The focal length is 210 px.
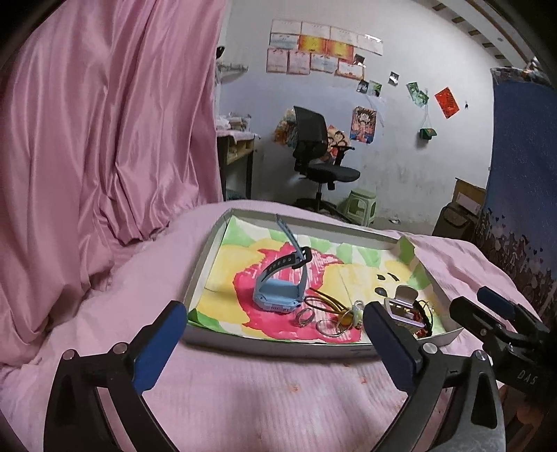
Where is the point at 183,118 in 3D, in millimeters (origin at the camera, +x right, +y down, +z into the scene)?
(-386, -521, 731)

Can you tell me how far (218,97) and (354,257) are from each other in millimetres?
1947

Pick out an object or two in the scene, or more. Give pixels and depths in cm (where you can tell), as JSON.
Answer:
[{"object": "shallow grey tray", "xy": [200, 278], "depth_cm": 22.1}, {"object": "light-blue watch", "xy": [279, 296], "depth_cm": 22.3}, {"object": "pink curtain", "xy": [104, 122]}, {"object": "blue hanging", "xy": [519, 174]}, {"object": "green stool", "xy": [362, 205], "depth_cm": 184.0}, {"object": "black office chair", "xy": [317, 153]}]

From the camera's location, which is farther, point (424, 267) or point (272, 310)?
point (424, 267)

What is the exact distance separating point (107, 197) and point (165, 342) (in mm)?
686

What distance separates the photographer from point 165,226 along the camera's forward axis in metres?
0.57

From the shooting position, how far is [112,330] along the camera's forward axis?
0.497 feet

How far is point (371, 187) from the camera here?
2.00m

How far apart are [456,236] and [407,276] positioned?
1209mm

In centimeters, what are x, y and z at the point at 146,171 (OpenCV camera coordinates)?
(-44.8, -24.4, 61.8)

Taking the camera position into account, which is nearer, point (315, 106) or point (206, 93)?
point (206, 93)

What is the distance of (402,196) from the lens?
2022 mm

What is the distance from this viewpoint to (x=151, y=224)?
0.54 m

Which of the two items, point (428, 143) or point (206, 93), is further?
point (428, 143)

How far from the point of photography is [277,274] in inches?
10.92

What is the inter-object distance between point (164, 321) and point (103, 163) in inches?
27.74

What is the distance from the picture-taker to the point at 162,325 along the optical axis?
0.08m

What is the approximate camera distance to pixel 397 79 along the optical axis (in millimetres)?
1423
